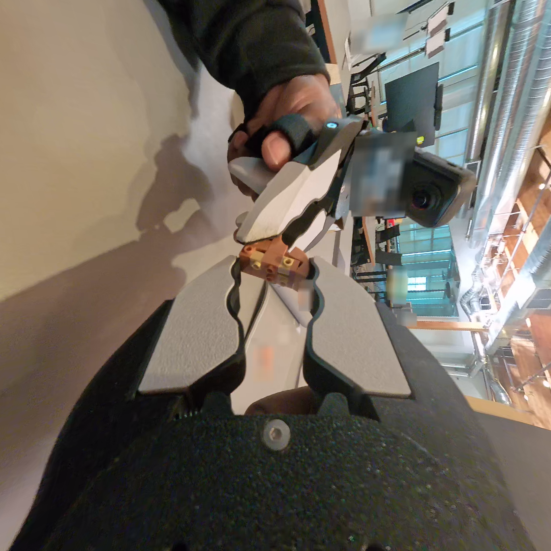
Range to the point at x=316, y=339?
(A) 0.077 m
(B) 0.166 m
A
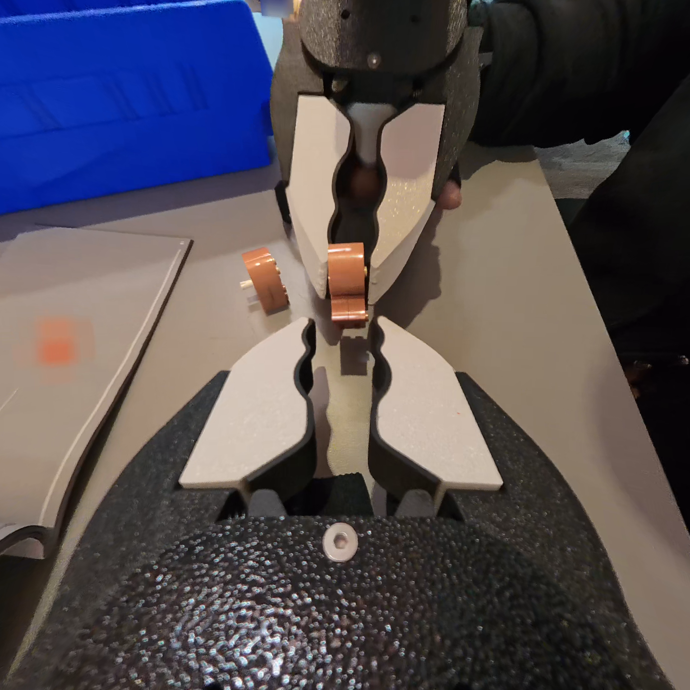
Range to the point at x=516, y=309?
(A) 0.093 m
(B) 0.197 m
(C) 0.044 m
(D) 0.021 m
B
